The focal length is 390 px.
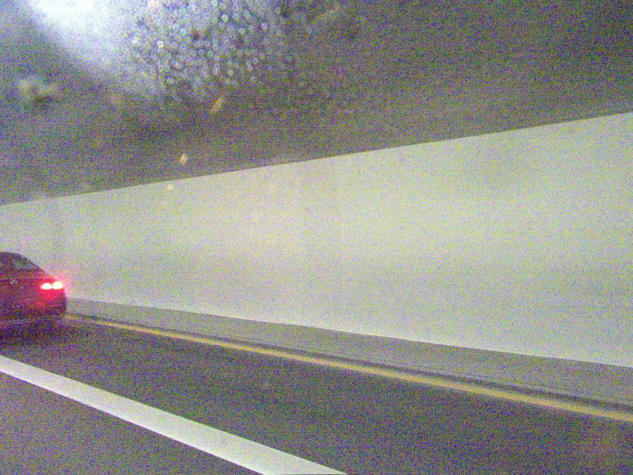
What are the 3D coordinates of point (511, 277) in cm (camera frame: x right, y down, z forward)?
(278, 55, 547)

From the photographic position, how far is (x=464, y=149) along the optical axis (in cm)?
569

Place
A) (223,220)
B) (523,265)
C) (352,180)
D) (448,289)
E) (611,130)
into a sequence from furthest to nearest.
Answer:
(223,220) → (352,180) → (448,289) → (523,265) → (611,130)

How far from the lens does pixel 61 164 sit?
37.4 feet

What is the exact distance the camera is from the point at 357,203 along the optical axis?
6816 millimetres

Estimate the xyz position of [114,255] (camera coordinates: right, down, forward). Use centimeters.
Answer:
(-569, 50, 1104)

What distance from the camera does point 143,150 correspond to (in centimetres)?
939

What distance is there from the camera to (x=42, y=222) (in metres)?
13.3

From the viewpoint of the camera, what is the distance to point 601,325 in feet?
15.7

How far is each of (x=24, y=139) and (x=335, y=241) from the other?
10329mm

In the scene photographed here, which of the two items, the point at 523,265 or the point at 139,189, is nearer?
the point at 523,265

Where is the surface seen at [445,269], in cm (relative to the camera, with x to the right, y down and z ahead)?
(200, 48, 597)

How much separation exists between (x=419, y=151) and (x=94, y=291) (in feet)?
32.4

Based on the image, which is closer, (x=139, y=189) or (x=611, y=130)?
(x=611, y=130)

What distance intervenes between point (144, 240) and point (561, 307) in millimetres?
9361

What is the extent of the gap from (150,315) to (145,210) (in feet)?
9.05

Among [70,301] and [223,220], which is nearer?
[70,301]

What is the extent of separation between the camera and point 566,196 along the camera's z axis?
5138 mm

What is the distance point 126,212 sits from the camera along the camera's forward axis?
10.6m

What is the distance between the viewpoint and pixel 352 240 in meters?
6.92

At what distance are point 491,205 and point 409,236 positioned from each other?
1.32 m

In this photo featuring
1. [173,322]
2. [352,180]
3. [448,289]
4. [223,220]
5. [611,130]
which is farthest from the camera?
[223,220]

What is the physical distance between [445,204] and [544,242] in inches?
57.3
